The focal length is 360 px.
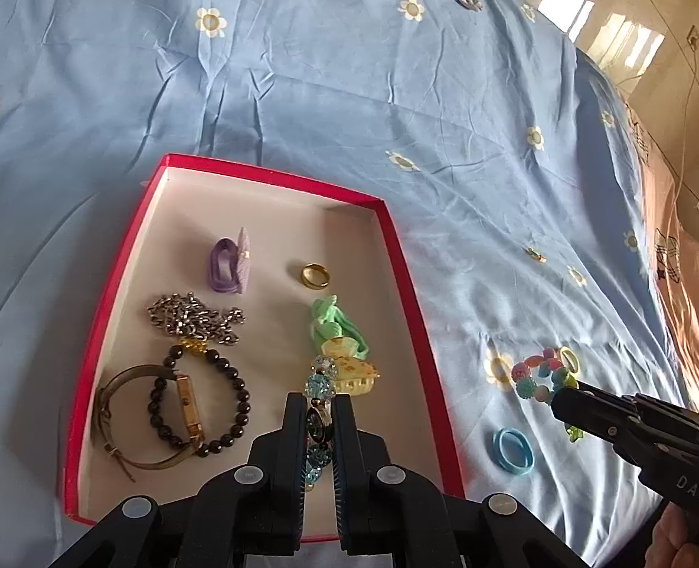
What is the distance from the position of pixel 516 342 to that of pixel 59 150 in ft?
1.711

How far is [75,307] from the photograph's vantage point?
17.9cm

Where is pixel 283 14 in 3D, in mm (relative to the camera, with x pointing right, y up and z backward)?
(-82, 389, -410)

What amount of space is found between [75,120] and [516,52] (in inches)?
28.88

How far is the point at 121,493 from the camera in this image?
132 mm

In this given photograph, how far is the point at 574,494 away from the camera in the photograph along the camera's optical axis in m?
0.222

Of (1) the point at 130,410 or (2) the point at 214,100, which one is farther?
(2) the point at 214,100

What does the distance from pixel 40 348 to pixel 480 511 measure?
0.739ft

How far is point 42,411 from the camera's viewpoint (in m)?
0.133

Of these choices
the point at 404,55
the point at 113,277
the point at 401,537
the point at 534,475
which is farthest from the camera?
the point at 404,55

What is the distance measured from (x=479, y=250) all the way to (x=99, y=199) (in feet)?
1.260

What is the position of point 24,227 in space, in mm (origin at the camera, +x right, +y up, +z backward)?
(-255, 53, -201)

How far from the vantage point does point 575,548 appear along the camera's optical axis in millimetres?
185

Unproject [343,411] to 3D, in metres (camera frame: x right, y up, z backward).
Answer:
(-0.001, -0.038, -0.104)

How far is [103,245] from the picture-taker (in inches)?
8.50

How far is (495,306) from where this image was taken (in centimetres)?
36.2

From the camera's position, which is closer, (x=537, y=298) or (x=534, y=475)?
(x=534, y=475)

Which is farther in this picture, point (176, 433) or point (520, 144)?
point (520, 144)

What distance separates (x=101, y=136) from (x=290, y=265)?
283 millimetres

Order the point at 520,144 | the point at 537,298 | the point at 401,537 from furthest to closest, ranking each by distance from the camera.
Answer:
the point at 520,144
the point at 537,298
the point at 401,537

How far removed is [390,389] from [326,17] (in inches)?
20.17

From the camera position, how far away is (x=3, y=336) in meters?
0.140

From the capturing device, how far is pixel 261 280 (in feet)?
0.864
